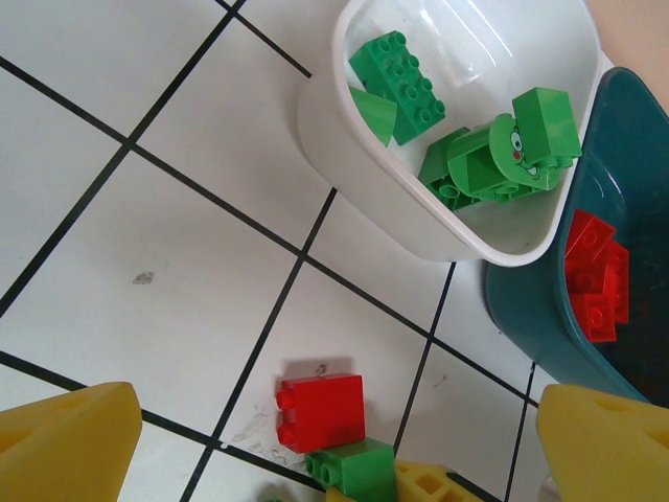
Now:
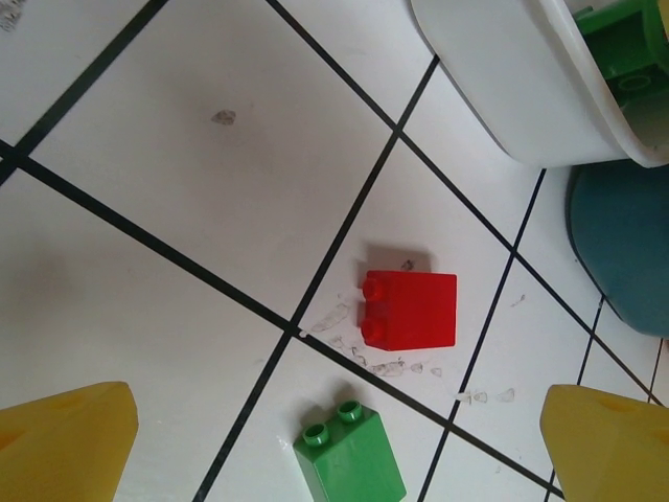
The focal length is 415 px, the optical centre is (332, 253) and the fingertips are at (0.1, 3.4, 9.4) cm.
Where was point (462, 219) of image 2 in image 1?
[374, 319]
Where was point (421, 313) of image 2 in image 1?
[328, 415]
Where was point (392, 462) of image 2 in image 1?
out of view
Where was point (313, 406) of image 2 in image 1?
out of view
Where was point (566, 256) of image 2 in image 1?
[488, 332]
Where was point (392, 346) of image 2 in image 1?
[302, 448]
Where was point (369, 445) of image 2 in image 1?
out of view
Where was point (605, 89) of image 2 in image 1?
[453, 218]
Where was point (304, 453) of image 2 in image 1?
out of view
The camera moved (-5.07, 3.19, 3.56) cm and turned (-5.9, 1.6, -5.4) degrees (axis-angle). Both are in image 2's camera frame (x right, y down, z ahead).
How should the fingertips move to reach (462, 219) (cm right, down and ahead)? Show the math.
In image 1: (374, 319)
Lens distortion: small
Corrected for the turn = (374, 319) rotated by (5.9, -1.6, 5.4) degrees = (358, 279)
Disparity in x = 358 − 462 = -104 px
Pixels from centre = 358 − 332 = 26 px
Depth = (focal length × move right − pixels from centre × move ahead) ÷ disparity = (415 × (-5.07) − 26 × 3.56) ÷ (-104) = (-2104.05 − 92.56) ÷ (-104) = -2196.61 ÷ (-104) = 21.1 cm
Right of the camera = (x − centre x) × depth ÷ focal length = (462 − 332) × 21.1 ÷ 415 = 6.6 cm
Down from the camera = (y − centre y) × depth ÷ focal length = (219 − 253) × 21.1 ÷ 415 = -1.7 cm
Offset = (right, down, depth) − fingertips = (6.6, -1.7, 21.1) − (0.1, 3.4, 9.4) = (6.5, -5.1, 11.7) cm
Between the fingers? no
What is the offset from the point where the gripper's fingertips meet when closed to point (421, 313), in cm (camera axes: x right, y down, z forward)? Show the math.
In image 1: (328, 415)
Lens distortion: small
Corrected for the turn = (328, 415) rotated by (5.9, -1.6, 5.4) degrees = (304, 366)
Disparity in x = 304 − 421 = -117 px
Pixels from centre = 304 − 332 = -28 px
Depth = (focal length × move right − pixels from centre × move ahead) ÷ disparity = (415 × (-5.07) − (-28) × 3.56) ÷ (-117) = (-2104.05 − (-99.68)) ÷ (-117) = -2004.37 ÷ (-117) = 17.1 cm
Right of the camera = (x − centre x) × depth ÷ focal length = (421 − 332) × 17.1 ÷ 415 = 3.7 cm
Down from the camera = (y − centre y) × depth ÷ focal length = (313 − 253) × 17.1 ÷ 415 = 2.5 cm
Offset = (right, down, depth) − fingertips = (3.7, 2.5, 17.1) − (0.1, 3.4, 9.4) = (3.6, -0.9, 7.7) cm
Between the fingers? no
